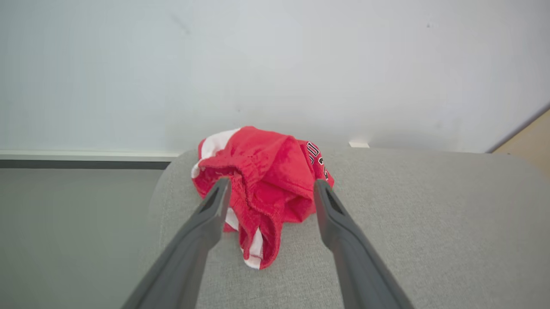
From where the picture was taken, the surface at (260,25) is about 0.39 m away.
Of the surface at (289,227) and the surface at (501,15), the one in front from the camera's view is the surface at (289,227).
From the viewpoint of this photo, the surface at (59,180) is 0.57 m away.
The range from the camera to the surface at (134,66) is 0.42 m.
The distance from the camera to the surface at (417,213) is 0.29 m.
